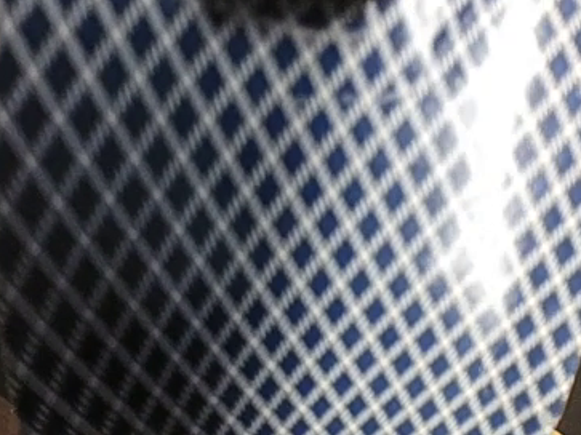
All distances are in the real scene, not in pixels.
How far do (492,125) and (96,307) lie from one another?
1.55 inches

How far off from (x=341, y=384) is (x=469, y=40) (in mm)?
35

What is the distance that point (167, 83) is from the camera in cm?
4.1

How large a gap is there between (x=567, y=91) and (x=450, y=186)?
1.5 cm

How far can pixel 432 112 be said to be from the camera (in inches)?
1.79

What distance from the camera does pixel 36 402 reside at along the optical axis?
0.156 ft

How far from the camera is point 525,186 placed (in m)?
0.048

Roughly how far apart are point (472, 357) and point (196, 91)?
1.52 inches

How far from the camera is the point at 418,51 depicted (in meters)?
0.044

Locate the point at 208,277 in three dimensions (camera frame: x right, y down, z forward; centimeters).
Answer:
(-0.7, 0.5, 4.6)

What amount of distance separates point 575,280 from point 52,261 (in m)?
0.052

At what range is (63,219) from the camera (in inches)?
1.67

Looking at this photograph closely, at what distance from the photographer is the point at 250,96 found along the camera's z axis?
0.043 meters

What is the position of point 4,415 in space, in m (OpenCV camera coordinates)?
(-0.187, 0.129, 0.302)

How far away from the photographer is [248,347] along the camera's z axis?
0.161ft

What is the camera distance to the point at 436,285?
0.050 meters

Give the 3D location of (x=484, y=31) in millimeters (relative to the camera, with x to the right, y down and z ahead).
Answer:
(17, -17, 44)
